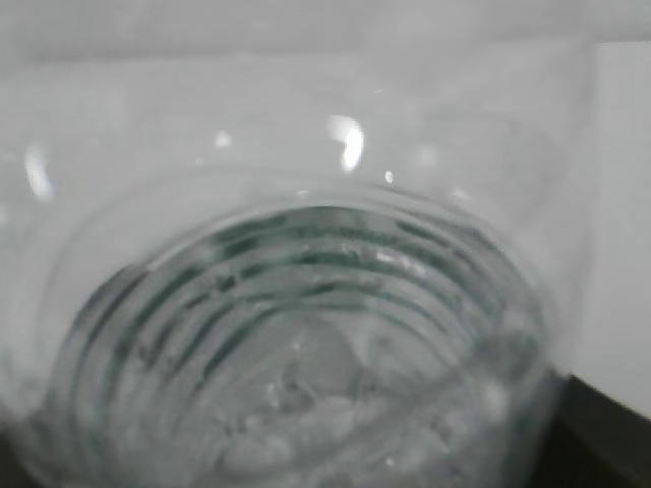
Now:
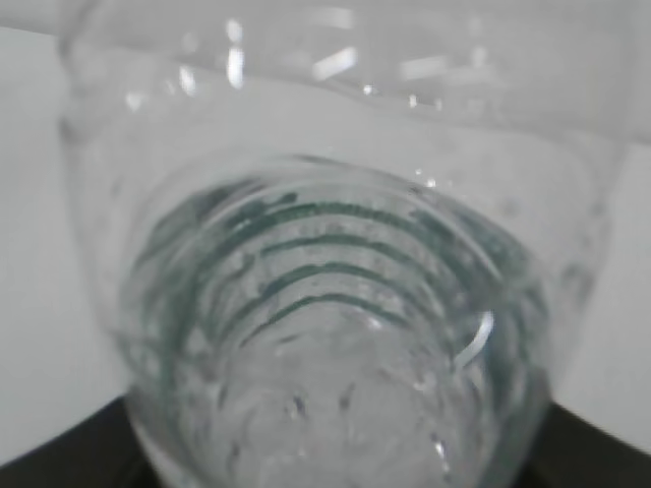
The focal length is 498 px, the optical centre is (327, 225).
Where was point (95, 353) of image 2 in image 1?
out of view
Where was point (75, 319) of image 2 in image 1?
out of view
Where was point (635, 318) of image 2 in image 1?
[582, 233]
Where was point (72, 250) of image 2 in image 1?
out of view
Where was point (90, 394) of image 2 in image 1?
out of view
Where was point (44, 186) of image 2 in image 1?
out of view
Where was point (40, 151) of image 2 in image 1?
out of view
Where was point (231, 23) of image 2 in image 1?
out of view
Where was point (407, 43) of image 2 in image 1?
out of view
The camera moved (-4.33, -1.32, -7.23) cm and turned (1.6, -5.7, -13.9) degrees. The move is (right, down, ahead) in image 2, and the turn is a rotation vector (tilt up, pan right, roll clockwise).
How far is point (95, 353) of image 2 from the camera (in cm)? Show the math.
In image 1: out of view, so can't triangulate
Depth by eye ≈ 22.8 cm
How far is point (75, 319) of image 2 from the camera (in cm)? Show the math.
In image 1: out of view, so can't triangulate
Depth by eye ≈ 24.3 cm
